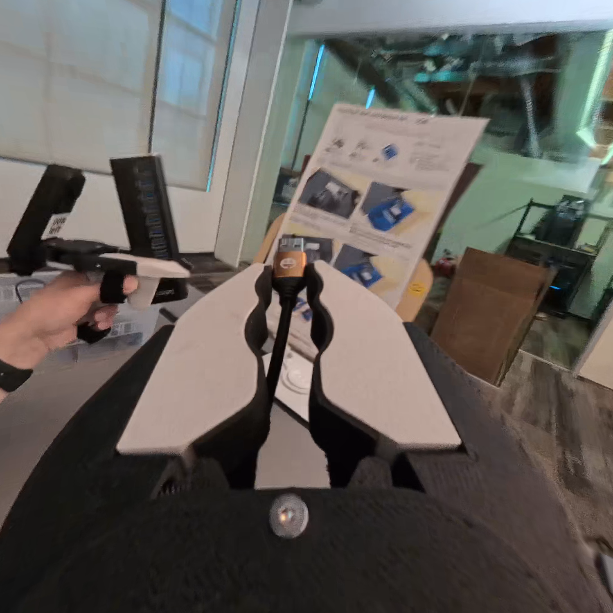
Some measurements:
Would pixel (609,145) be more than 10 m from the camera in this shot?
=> no
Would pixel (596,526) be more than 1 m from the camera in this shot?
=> yes
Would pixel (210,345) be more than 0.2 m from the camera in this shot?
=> no
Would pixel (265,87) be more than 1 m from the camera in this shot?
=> yes
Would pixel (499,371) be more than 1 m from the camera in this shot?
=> yes
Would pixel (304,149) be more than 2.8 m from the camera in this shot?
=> yes
